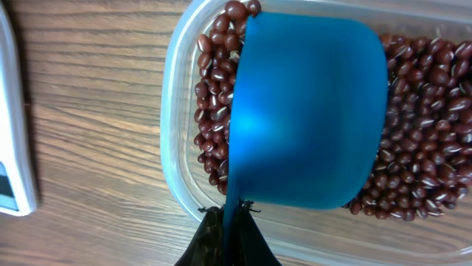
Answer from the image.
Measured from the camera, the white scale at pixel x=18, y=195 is 20 cm away.
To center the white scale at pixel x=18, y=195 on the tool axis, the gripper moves 19 cm left and 6 cm down.
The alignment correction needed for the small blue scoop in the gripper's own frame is 3 cm right and 4 cm up.
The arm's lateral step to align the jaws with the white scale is 19 cm left.
